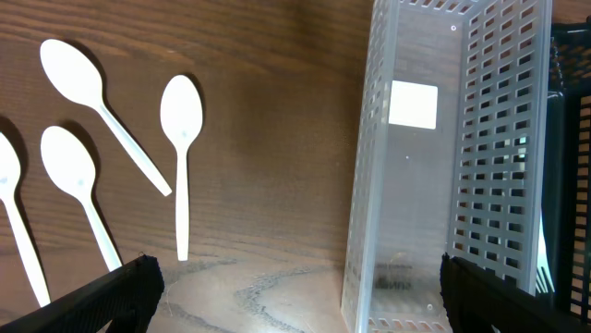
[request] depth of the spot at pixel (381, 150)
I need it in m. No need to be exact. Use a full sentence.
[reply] Looking through the camera, the spot at pixel (381, 150) is about 0.22 m away.
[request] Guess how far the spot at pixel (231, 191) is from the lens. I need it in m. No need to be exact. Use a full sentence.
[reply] From the lens, the spot at pixel (231, 191) is about 0.29 m away.
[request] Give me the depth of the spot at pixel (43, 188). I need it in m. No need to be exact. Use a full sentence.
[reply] Seen from the camera, the spot at pixel (43, 188) lies at a depth of 0.27 m.
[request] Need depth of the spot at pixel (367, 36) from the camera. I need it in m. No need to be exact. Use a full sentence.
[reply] The spot at pixel (367, 36) has a depth from the camera of 0.31 m.
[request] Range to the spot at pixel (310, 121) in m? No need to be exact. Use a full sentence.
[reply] The estimated depth of the spot at pixel (310, 121) from the camera is 0.30 m.
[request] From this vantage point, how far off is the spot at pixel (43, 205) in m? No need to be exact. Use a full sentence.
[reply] Judging by eye, the spot at pixel (43, 205) is 0.27 m from the camera.
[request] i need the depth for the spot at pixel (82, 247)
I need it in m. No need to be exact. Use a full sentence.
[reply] Relative to the camera, the spot at pixel (82, 247) sits at a depth of 0.27 m.
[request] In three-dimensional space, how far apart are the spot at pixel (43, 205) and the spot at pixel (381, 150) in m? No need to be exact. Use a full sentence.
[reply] The distance separating the spot at pixel (43, 205) and the spot at pixel (381, 150) is roughly 0.30 m.
